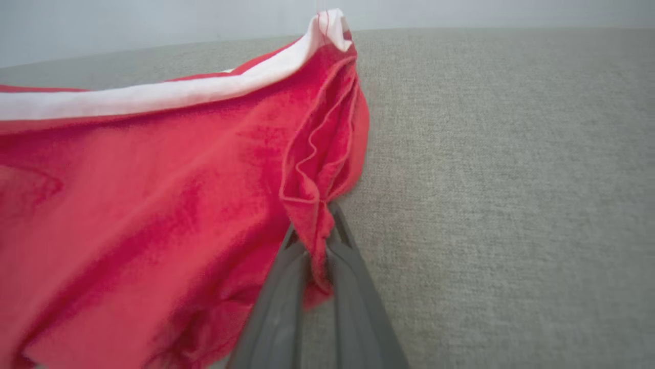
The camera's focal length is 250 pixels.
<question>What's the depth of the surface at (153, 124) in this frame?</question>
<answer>14.4 cm.</answer>
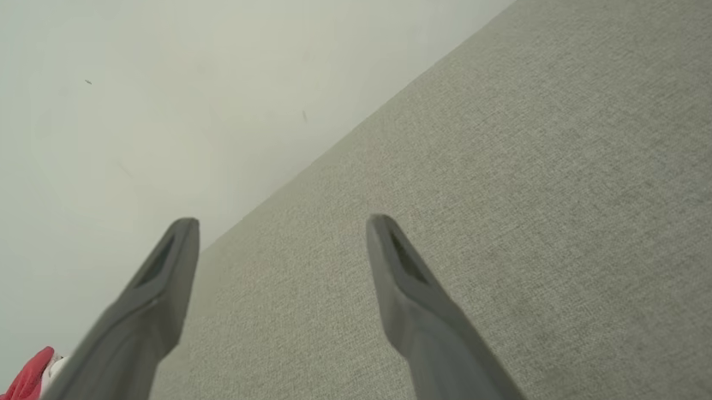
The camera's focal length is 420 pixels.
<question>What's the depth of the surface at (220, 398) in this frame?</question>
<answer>27.4 cm.</answer>
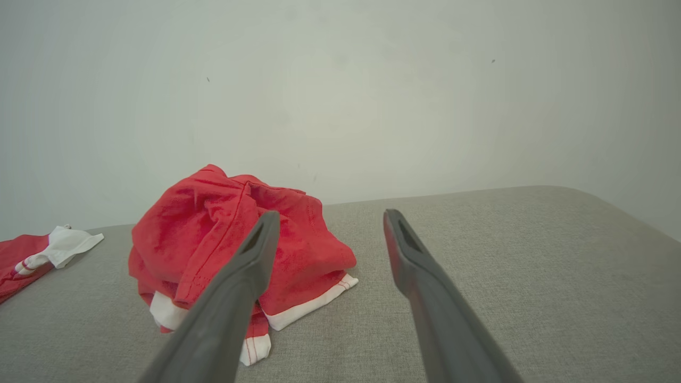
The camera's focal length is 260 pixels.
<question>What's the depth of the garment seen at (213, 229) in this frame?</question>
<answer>19.2 cm.</answer>
